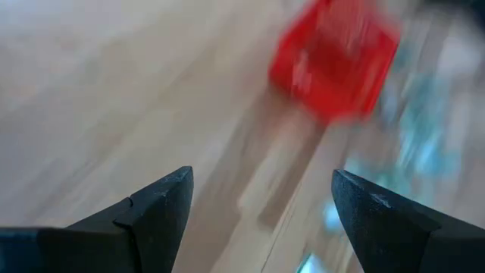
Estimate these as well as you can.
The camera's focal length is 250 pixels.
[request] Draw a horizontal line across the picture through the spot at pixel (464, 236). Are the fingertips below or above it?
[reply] Above
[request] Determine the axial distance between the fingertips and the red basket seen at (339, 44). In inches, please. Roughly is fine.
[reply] 10 inches
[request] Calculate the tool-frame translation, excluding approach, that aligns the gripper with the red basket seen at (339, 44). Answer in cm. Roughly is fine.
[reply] Right by 11 centimeters; up by 6 centimeters
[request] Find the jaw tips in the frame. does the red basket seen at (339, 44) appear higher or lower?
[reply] Higher
